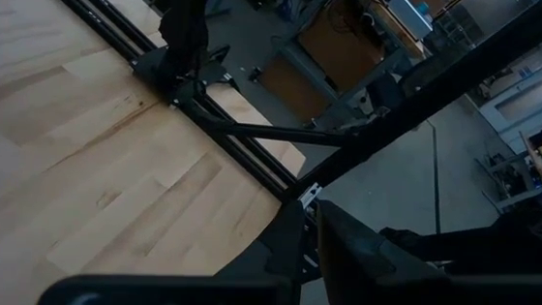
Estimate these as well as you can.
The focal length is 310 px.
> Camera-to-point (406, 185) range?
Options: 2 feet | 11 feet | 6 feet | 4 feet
11 feet
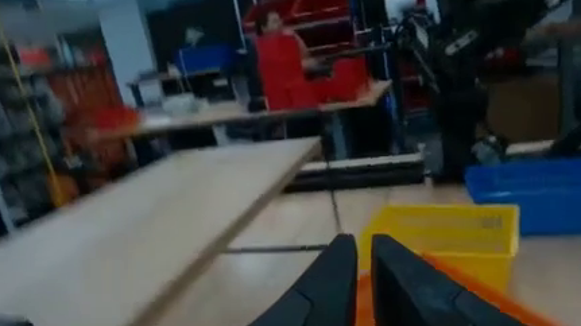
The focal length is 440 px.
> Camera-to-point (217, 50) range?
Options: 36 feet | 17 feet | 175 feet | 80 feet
17 feet
